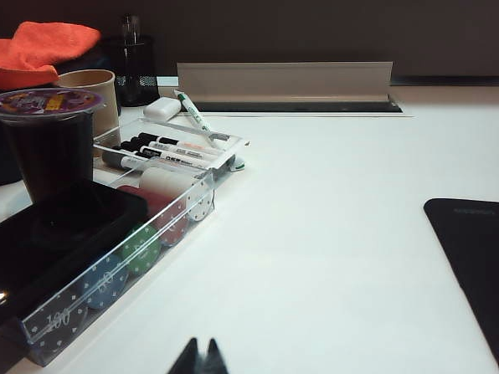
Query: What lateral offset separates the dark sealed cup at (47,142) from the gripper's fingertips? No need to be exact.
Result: left 14 cm
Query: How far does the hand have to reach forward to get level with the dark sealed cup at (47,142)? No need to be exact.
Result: approx. 22 cm
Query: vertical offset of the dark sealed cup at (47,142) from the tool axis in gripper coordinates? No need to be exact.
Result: down 3 cm
